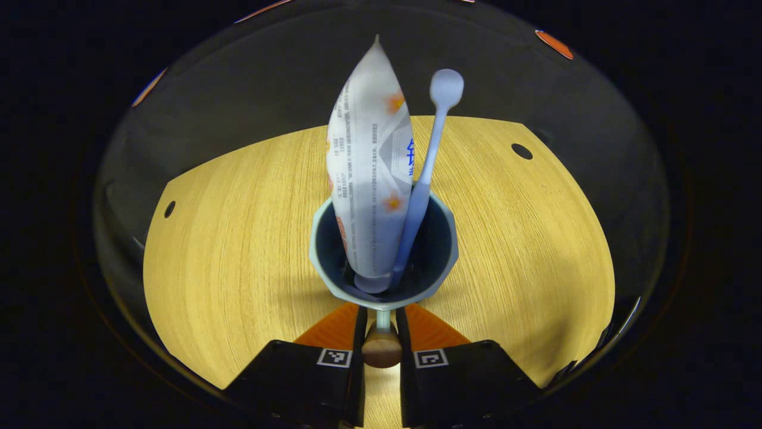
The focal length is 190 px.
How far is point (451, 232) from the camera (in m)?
0.10
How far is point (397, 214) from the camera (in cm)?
8.8
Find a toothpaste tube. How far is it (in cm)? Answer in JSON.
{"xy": [369, 143], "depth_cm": 6.6}
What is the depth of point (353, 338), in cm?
8.4
